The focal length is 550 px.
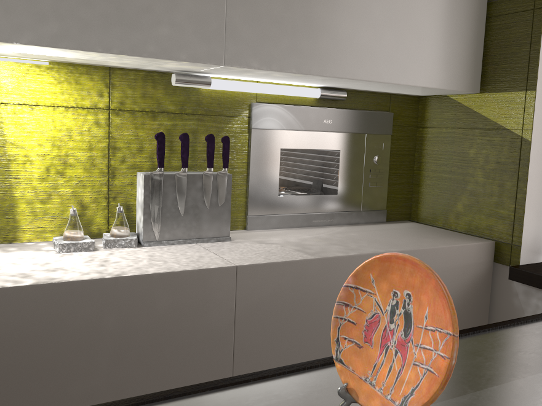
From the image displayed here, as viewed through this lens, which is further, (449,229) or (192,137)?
(449,229)

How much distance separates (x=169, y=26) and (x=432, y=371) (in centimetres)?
117

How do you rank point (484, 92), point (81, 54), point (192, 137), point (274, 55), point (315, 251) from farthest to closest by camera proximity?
point (484, 92) > point (192, 137) > point (315, 251) > point (274, 55) > point (81, 54)

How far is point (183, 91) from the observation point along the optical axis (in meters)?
1.83

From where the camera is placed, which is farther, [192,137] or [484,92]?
[484,92]

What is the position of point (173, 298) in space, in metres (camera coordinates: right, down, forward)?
(-0.25, 0.25, 1.42)

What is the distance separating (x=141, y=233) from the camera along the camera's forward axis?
1.69 meters

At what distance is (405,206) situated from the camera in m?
2.39

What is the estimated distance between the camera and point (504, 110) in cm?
198

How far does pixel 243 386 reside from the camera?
704 mm

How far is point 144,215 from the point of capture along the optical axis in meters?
1.67

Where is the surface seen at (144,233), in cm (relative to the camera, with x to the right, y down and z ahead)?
(-39, 9, 168)

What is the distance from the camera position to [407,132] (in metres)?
2.34

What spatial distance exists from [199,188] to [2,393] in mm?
784

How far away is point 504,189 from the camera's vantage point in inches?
78.3

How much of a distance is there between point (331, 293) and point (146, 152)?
0.75m

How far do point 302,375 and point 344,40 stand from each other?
125 cm

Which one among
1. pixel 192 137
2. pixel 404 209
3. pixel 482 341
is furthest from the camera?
pixel 404 209

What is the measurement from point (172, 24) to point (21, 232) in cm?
77

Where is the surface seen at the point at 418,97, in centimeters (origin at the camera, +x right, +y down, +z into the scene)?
(64, -46, 234)

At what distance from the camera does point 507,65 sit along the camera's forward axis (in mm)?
1957

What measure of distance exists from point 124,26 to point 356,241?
40.6 inches

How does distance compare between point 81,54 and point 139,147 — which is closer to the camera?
point 81,54
